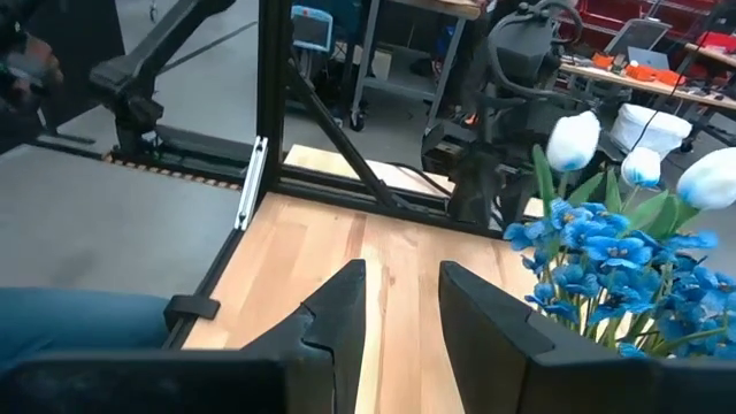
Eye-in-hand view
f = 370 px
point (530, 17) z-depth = 38.0 centimetres
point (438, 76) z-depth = 279.9 centimetres
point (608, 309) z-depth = 21.1 centimetres
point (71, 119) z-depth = 225.4 centimetres
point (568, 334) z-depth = 6.5 centimetres
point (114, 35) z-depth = 245.1 centimetres
